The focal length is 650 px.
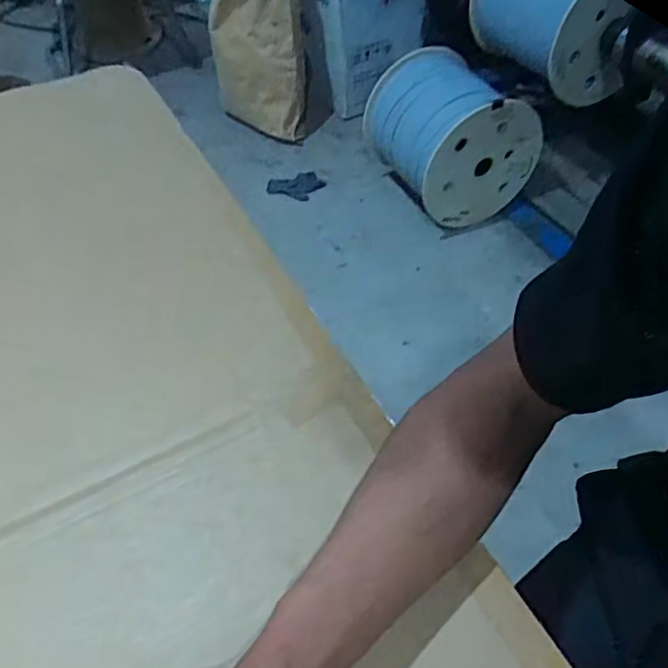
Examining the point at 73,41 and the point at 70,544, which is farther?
the point at 73,41

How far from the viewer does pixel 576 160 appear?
172.8 cm

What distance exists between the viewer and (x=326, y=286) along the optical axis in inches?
62.33

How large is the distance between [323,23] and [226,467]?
5.646 ft

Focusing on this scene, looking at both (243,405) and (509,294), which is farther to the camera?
(509,294)

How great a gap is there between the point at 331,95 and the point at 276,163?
300mm

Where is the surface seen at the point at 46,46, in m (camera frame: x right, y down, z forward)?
(-1.010, -1.010, 2.269)

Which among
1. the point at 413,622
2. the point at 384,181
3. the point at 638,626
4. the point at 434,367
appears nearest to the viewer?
the point at 413,622

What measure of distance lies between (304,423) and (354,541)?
13.8 centimetres

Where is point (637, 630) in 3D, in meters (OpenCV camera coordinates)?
(0.207, 0.202, 0.441)

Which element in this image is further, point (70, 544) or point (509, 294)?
point (509, 294)

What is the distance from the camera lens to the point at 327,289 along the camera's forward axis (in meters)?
1.574

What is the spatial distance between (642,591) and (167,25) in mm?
2350

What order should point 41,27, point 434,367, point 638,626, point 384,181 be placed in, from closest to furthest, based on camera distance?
point 638,626, point 434,367, point 384,181, point 41,27

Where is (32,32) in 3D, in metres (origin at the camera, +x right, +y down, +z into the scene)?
(-1.035, -1.035, 2.221)

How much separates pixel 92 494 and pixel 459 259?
130.4 centimetres

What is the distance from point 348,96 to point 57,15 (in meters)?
1.047

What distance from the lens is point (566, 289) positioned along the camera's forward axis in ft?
1.330

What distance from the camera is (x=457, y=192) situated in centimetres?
162.4

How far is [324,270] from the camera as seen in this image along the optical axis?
1.628 m

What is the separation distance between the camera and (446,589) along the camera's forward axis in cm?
39.6

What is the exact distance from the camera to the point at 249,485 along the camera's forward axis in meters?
0.476

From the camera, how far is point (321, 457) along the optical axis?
486 millimetres
